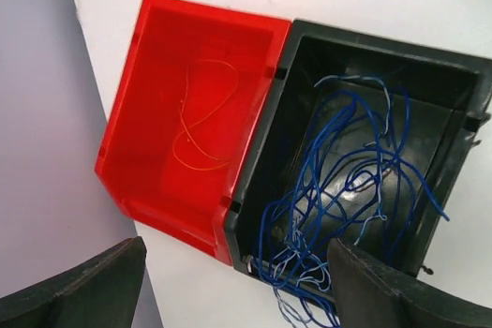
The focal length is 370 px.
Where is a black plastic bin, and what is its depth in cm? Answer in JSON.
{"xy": [450, 86], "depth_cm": 21.9}
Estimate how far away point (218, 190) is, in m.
0.33
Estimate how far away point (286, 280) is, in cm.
24.2
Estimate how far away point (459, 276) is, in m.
0.26
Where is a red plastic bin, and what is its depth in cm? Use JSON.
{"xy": [201, 67], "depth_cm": 33.9}
